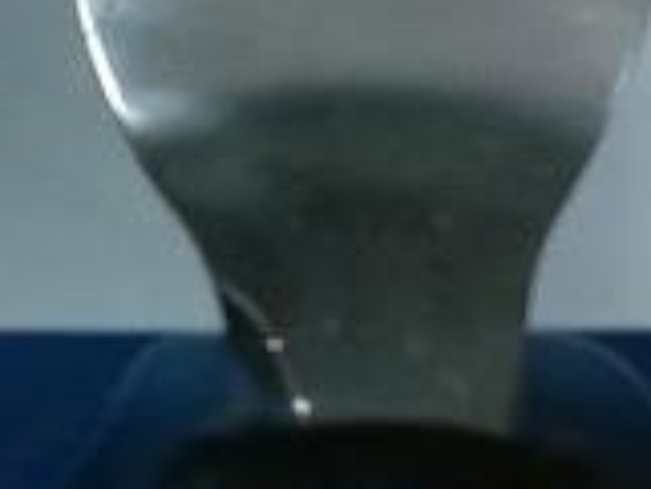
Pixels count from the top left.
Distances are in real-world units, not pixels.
how far is it the spot at pixel (54, 208) to the spot at pixel (115, 175) 1.0 cm.
What's the depth of the spot at pixel (151, 264) in this frame? 17.3 cm.
What's the depth to the spot at pixel (604, 280)? 17.8 cm.
How far does the spot at pixel (115, 155) lie from the point of view of this shot? 17.8 cm.
